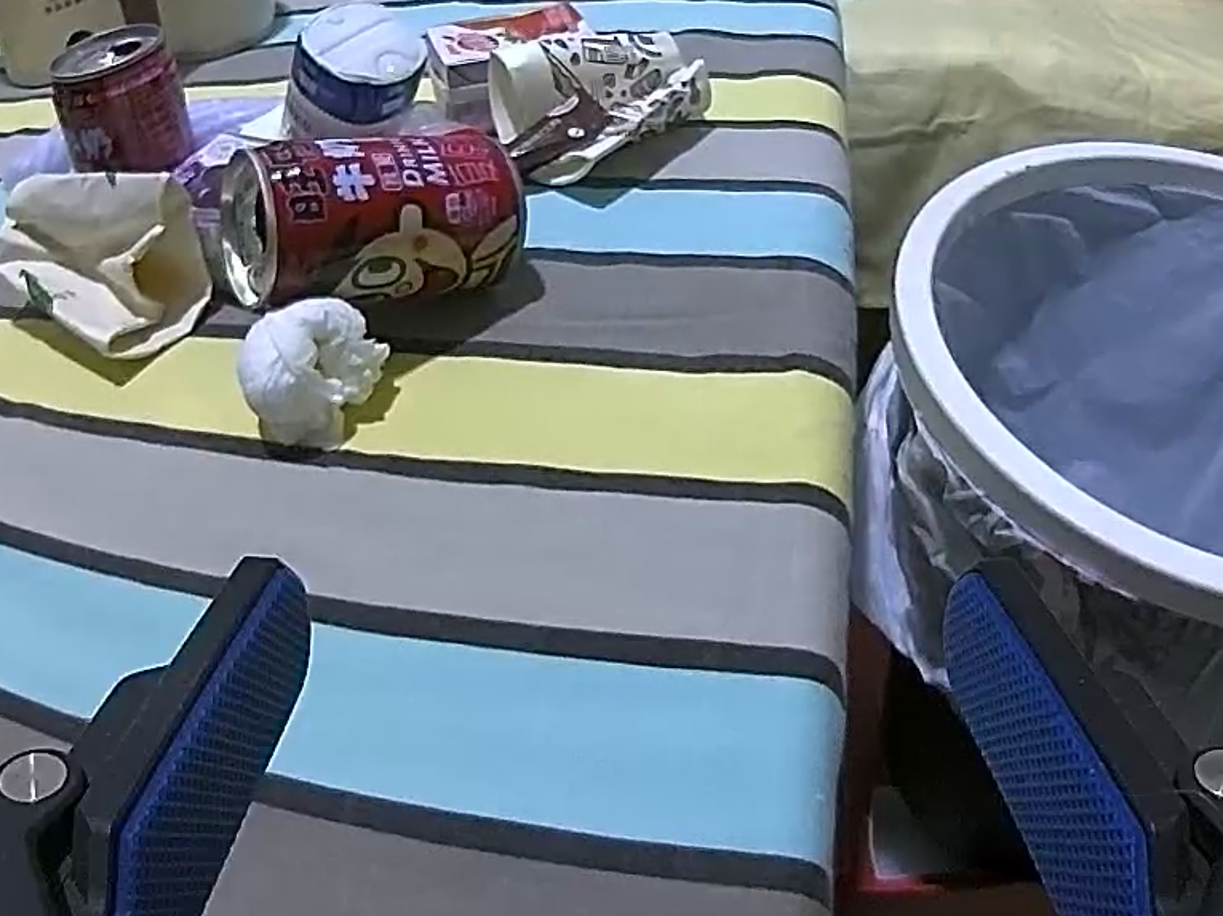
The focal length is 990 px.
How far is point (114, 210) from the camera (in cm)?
31.5
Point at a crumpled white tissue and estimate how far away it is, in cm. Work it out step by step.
Position in the image: (309, 366)
Opposite edges: (244, 336), (361, 405)
Size in the image = √((361 - 244)² + (405 - 336)²) = 136 px
Actual size ≈ 3.9 cm
Depth = focal length × actual size / size in the image = 990 × 3.9 / 136 = 28.4 cm
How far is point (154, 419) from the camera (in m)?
0.290
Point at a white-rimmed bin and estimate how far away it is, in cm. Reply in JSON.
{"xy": [1201, 363], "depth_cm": 37.9}
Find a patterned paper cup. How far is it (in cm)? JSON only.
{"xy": [585, 72], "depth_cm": 39.4}
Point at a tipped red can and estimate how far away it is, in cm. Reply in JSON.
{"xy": [378, 234], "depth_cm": 27.8}
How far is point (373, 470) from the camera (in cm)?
26.8
